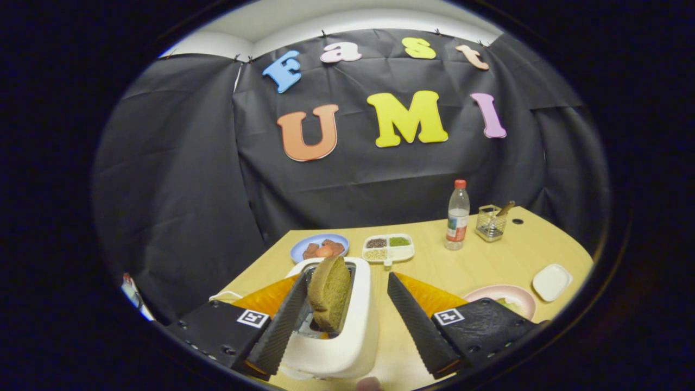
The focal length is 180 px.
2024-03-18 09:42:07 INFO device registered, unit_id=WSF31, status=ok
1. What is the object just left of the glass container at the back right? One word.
Bottle
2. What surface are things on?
They are on a light wood-coloured table.
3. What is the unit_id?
The unit_id is WSF31.
4. Checking: how far is the bottle at pixel <457, 215> from the table at pixel <478, 260>?
I'd say 163 mm.
5. Distance of the table at pixel <478, 260> from the lens?
357 mm, roughly.
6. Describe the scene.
A gripper with two dark jaws reaches over a light wooden table, where a slice of bread sits in a white toaster. Around it are a blue plate of food, a divided white tray, a clear bottle with a red cap and a few other dishes. Black cloth hangs behind, decorated with large colourful letters.
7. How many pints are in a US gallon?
There are 8 US pints in a US gallon.
8. Calculate the distance from the spot at <357, 228> to the spot at <480, 205>.
Somewhere around 684 mm.
